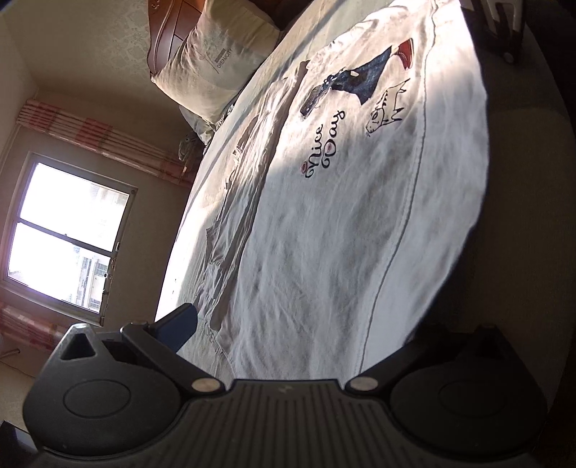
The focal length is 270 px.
the white T-shirt located at (x=324, y=223) depth:
22 centimeters
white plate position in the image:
can't see any white plate
point (x=115, y=78) depth (from camera):
155 centimeters
